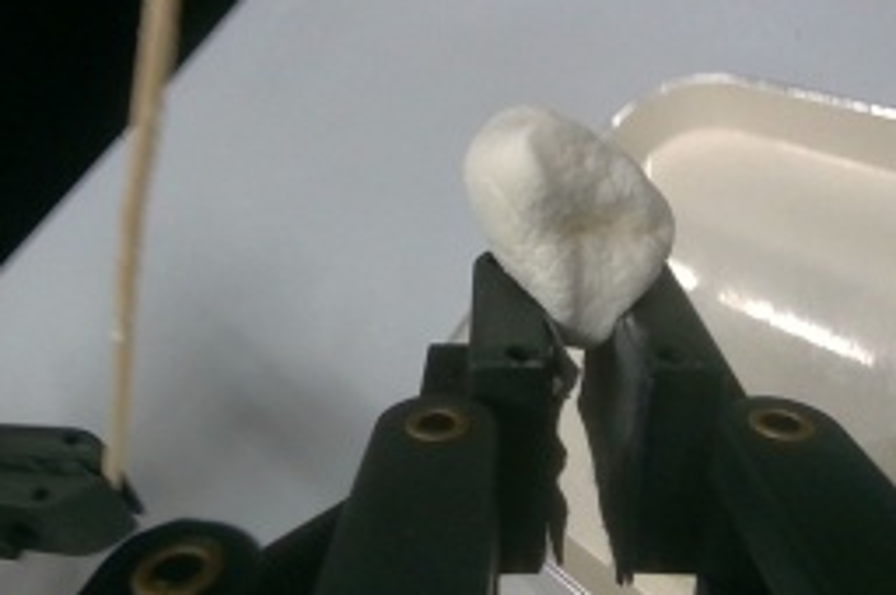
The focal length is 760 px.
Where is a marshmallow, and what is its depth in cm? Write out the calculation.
Position in the image: (575, 218)
Edge pixels: (504, 267), (629, 160)
Size in the image = √((629 - 504)² + (267 - 160)²) = 165 px
Physical size ≈ 2.1 cm
Depth = focal length × physical size / size in the image = 760 × 2.1 / 165 = 9.7 cm
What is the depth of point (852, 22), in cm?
24.9
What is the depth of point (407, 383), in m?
0.259
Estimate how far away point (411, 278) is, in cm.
28.5
